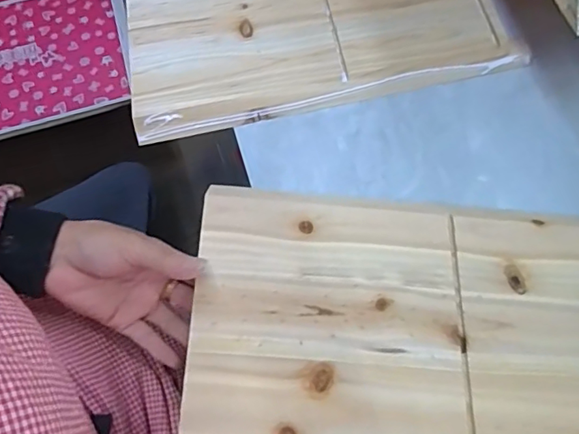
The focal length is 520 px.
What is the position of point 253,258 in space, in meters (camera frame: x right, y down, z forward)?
(-0.029, 0.033, 0.419)

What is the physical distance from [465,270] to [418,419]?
11.7cm

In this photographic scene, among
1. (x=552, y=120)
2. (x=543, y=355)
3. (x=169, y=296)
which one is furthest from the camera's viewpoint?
(x=552, y=120)

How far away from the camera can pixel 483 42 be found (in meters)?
0.50

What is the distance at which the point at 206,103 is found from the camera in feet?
1.56

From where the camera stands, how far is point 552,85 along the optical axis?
1.651 feet

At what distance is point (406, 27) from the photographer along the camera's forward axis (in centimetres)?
50.8

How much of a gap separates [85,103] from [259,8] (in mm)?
429

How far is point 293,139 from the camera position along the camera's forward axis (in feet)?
1.58

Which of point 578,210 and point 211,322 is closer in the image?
point 211,322

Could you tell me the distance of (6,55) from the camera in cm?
86.5

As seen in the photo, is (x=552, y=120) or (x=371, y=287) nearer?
(x=371, y=287)

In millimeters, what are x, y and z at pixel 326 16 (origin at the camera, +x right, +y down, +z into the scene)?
(37, -200, 513)

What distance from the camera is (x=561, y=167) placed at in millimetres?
473

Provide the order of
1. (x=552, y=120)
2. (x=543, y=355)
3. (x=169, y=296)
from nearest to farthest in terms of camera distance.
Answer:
(x=543, y=355) < (x=169, y=296) < (x=552, y=120)

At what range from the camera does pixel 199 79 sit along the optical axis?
484mm

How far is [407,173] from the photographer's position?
1.541 ft

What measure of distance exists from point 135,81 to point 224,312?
241 millimetres

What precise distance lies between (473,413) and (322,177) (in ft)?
0.71

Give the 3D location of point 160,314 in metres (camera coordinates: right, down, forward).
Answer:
(-0.110, 0.082, 0.441)

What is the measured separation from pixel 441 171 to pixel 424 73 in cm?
10.0

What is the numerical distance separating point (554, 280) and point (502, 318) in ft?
0.17

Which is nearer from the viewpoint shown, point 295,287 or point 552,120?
point 295,287
